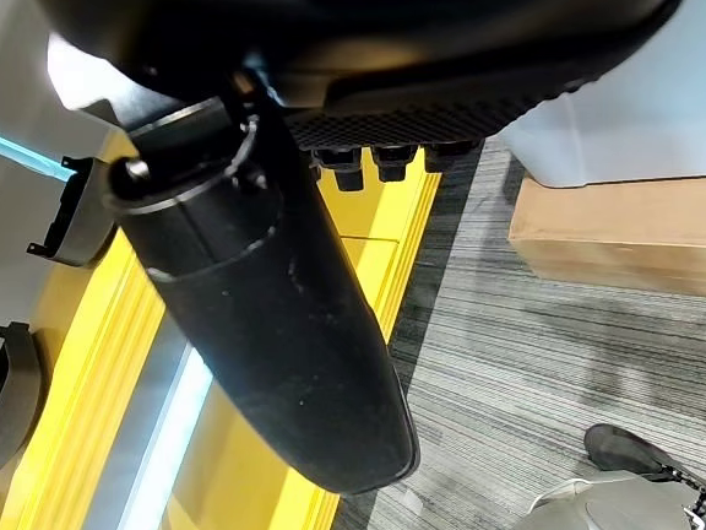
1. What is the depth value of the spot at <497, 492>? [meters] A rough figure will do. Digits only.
0.63
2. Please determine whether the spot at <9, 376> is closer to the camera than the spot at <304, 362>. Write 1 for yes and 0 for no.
0
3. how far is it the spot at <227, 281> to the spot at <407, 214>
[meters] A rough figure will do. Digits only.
0.66
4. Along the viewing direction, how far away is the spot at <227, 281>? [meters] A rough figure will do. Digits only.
0.07
